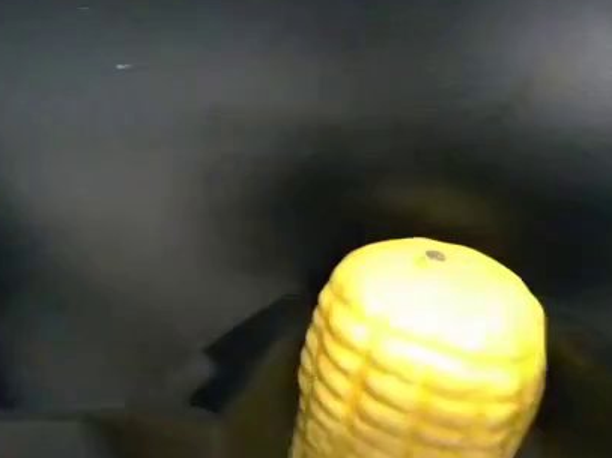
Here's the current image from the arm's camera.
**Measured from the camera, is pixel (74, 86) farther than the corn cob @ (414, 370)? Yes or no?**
yes

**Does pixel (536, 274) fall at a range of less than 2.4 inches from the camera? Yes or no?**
no

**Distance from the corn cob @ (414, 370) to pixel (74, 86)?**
3.5 inches

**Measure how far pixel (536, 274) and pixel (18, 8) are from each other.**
4.7 inches

